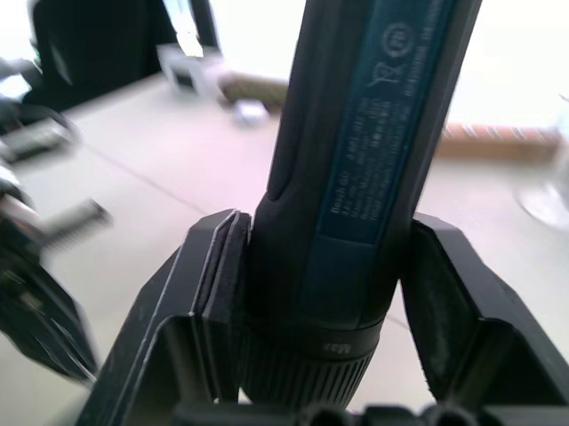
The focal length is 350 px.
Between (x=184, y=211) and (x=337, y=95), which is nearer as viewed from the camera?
(x=337, y=95)

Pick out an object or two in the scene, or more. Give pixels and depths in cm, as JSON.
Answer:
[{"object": "screwdriver", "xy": [356, 177], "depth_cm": 6.7}]

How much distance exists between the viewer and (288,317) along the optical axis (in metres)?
0.078

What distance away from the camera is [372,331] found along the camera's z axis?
81mm

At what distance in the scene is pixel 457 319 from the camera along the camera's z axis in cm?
6.2

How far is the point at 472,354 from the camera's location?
6.0 cm

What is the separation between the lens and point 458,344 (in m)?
0.062

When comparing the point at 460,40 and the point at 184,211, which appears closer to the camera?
the point at 460,40

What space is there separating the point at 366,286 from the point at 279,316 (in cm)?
2.1

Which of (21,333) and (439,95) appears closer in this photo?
(439,95)

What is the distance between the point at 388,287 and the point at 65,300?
16.3 centimetres

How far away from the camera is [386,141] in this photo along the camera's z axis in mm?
65

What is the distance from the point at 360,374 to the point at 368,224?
44 mm

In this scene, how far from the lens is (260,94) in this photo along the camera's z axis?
23.84 inches

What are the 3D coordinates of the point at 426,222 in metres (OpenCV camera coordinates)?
(0.032, 0.003, 0.078)

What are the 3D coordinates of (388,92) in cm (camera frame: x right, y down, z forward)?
(1.9, -2.1, 6.3)

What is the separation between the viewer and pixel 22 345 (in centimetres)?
16.4

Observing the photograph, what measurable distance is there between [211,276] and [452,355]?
0.153 feet
